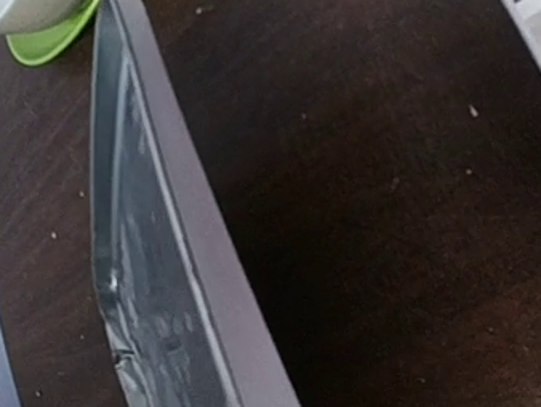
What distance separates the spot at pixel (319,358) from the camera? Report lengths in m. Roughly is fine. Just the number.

0.21

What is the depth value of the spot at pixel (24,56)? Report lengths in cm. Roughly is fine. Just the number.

34

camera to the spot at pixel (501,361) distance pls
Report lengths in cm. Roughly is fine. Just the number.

17

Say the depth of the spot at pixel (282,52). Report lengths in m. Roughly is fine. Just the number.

0.23

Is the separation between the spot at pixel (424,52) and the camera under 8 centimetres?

No.

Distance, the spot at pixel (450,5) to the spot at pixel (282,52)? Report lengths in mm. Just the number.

77

